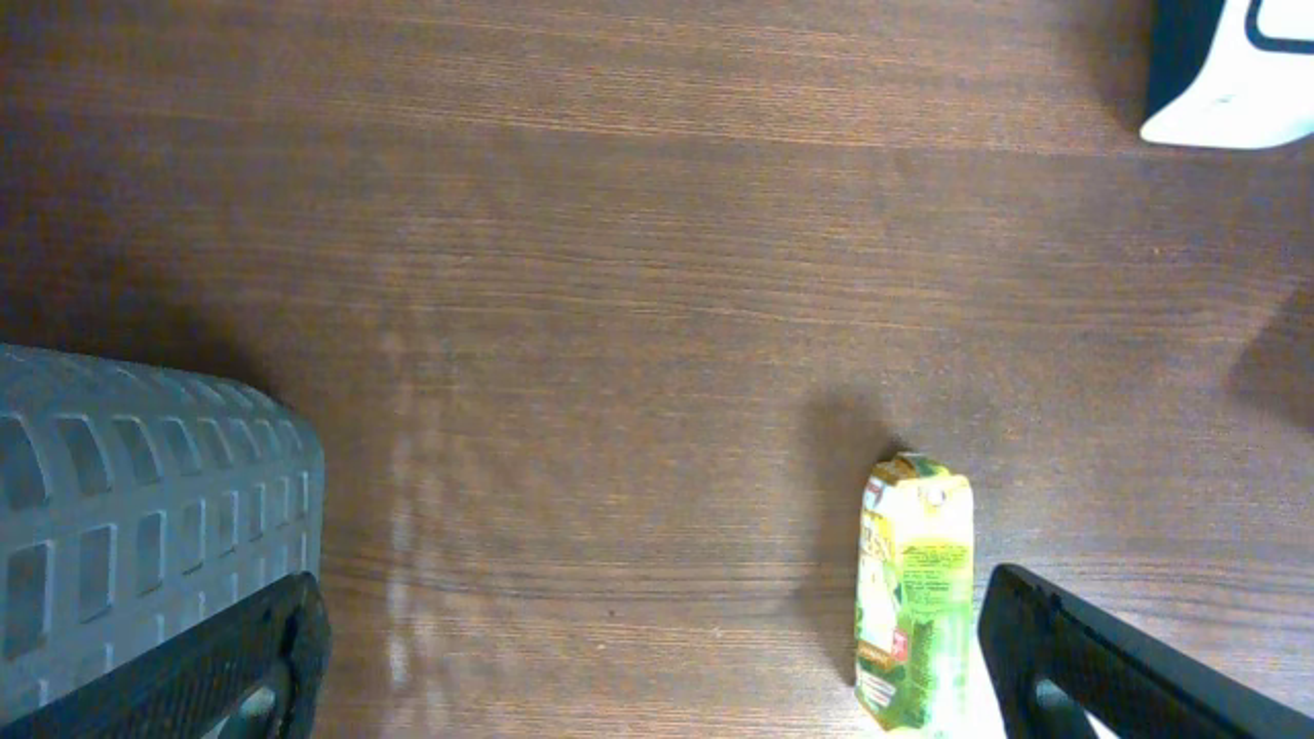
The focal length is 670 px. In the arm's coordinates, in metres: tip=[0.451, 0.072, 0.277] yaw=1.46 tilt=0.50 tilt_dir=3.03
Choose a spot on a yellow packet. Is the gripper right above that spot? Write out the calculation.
Yellow packet: pixel (914, 545)
Where the gripper would land: (657, 452)
Error right in the image ≈ 0.126 m
Error up in the image ≈ -0.040 m
Image right, in the arm's axes = (cos(yaw), sin(yaw)) = (cos(1.46), sin(1.46)) = (0.111, 0.994)
Image up, in the arm's axes = (-sin(yaw), cos(yaw)) = (-0.994, 0.111)
Move = error right · image right + error up · image up = 0.126 · (0.111, 0.994) + (-0.040) · (-0.994, 0.111) = (0.054, 0.121) m
New position = tip + move = (0.451, 0.072) + (0.054, 0.121) = (0.505, 0.193) m
Distance to move = √(0.054² + 0.121²) = 0.133 m
Lined up (within 0.02 m)? 0.133 ≥ 0.02, so no
